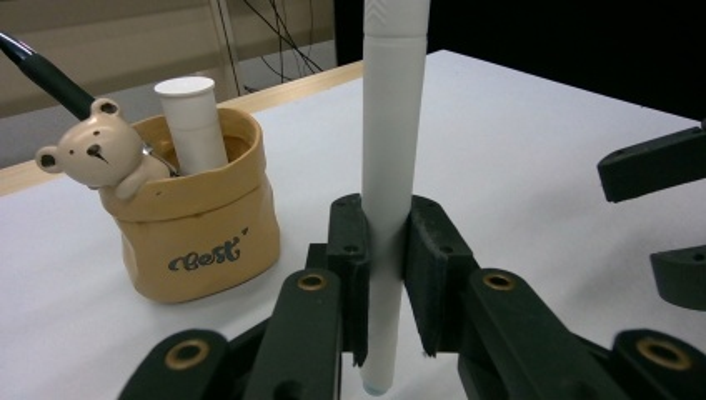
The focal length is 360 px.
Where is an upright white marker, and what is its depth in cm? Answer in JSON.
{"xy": [392, 150], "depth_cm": 8.4}
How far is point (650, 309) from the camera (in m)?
0.182
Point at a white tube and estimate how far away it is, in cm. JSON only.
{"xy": [193, 125], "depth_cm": 17.1}
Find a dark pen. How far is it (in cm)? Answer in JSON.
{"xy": [47, 75], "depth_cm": 15.3}
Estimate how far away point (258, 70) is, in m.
2.070
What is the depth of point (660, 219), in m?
0.233
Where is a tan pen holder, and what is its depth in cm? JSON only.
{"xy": [197, 220], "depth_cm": 16.0}
